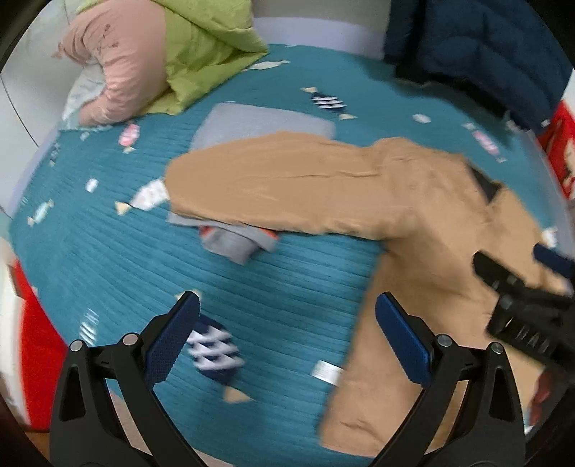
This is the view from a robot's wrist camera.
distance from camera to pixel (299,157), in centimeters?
Depth: 29.6 centimeters.
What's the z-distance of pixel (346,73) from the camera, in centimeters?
Pixel (346,73) sits about 50.9 centimeters away.
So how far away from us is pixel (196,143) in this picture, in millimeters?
Maybe 334 millimeters.
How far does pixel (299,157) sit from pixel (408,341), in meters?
Best guess: 0.270 meters.
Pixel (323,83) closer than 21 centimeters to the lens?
no
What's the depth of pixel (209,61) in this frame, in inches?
18.3 inches, roughly.
